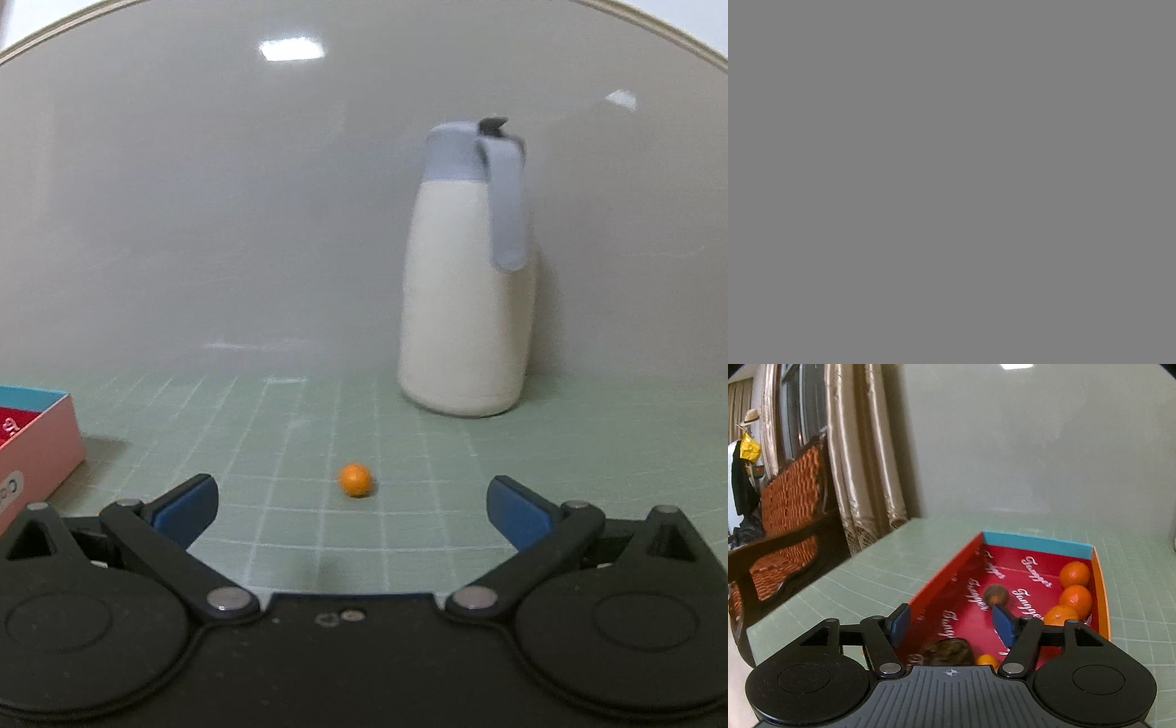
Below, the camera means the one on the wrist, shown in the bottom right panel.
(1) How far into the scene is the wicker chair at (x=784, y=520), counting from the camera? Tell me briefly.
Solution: The wicker chair at (x=784, y=520) has a depth from the camera of 88.6 cm.
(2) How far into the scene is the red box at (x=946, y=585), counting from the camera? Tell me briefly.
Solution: The red box at (x=946, y=585) has a depth from the camera of 23.3 cm.
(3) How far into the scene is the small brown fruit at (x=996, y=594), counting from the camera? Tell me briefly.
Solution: The small brown fruit at (x=996, y=594) has a depth from the camera of 23.6 cm.
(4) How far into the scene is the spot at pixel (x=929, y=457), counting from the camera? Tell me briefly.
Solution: The spot at pixel (x=929, y=457) has a depth from the camera of 56.3 cm.
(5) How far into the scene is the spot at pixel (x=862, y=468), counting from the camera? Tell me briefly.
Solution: The spot at pixel (x=862, y=468) has a depth from the camera of 53.3 cm.
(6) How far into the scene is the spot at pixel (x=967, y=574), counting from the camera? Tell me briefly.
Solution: The spot at pixel (x=967, y=574) has a depth from the camera of 27.6 cm.
